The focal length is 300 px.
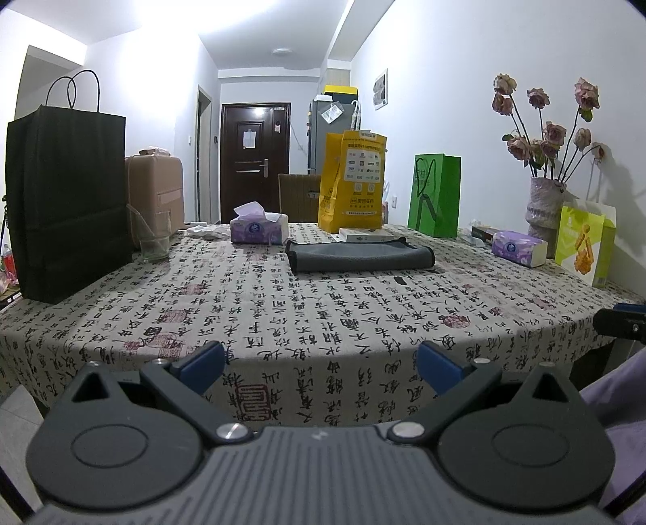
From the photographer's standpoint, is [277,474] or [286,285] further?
[286,285]

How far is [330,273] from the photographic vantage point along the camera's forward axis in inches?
21.25

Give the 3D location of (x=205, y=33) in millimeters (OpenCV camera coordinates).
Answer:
(-1404, -2844, 2594)

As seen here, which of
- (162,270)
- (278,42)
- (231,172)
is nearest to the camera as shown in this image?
(162,270)

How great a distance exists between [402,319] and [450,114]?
1.461 meters

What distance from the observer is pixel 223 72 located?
394.4 cm

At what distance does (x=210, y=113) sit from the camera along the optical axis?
12.804ft

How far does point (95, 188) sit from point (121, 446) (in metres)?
0.566

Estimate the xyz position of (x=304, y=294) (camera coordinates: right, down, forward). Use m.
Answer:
(-0.026, 0.037, 0.449)

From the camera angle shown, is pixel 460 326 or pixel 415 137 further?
pixel 415 137

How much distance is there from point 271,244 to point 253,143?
4451 millimetres

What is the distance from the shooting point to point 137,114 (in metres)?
2.401

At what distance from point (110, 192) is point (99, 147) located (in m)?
0.095

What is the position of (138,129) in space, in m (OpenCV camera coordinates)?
(-1.893, -1.448, 2.450)

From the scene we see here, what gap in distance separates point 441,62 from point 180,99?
8.483 ft

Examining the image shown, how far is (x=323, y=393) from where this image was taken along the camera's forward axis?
30.7 centimetres

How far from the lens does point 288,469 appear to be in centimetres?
4.7

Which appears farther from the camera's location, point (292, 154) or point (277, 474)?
point (292, 154)

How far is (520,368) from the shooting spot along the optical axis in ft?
1.137

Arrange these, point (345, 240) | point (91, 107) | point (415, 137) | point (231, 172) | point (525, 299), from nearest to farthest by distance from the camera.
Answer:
1. point (525, 299)
2. point (345, 240)
3. point (415, 137)
4. point (91, 107)
5. point (231, 172)

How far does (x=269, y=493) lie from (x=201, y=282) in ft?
1.566

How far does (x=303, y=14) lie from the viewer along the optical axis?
7.739ft

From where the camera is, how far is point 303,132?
4.593 m
